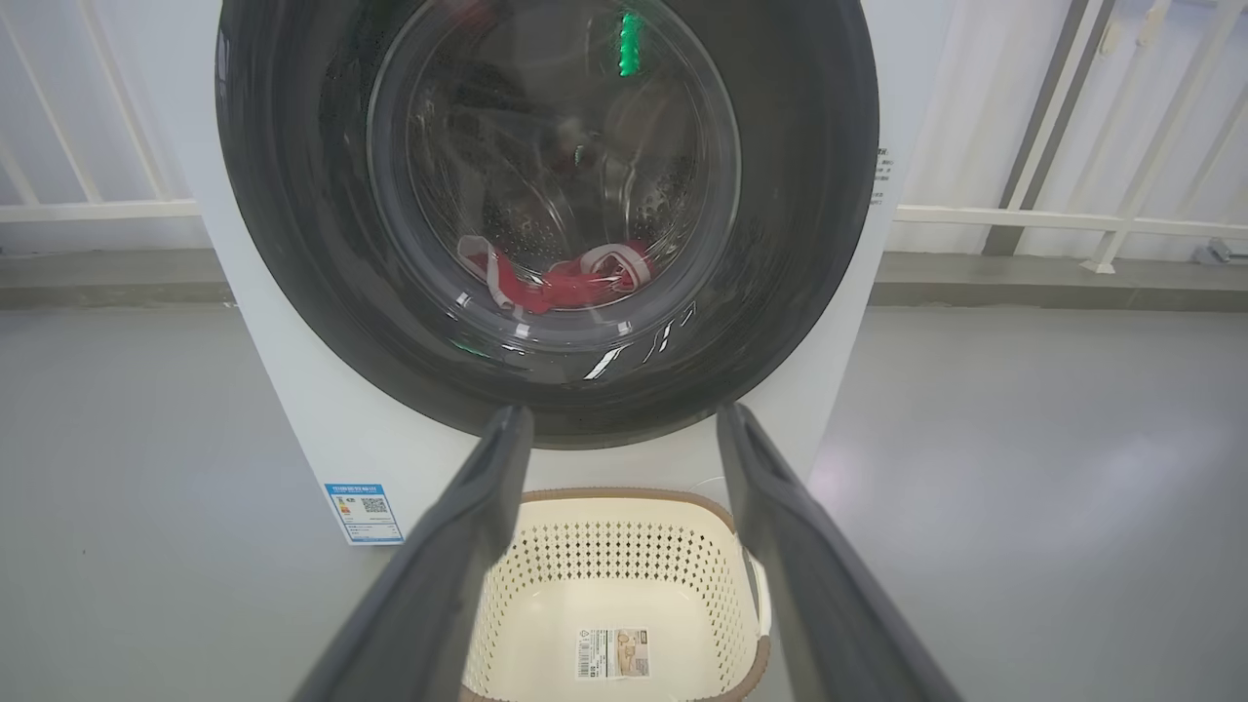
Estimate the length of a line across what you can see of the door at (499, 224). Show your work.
Real span ≈ 48.3 cm
Opposite edges: (246, 224), (861, 224)
Apparent span = 861 − 246 = 615 px
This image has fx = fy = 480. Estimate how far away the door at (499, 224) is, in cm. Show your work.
Distance from the camera = focal length × real span / apparent span = 480 × 48.3 / 615 = 37.7 cm
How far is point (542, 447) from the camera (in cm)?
49.6
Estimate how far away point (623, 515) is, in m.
0.571
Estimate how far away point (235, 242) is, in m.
0.396
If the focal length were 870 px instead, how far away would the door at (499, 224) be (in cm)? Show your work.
Distance from the camera = focal length × real span / apparent span = 870 × 48.3 / 615 = 68.3 cm
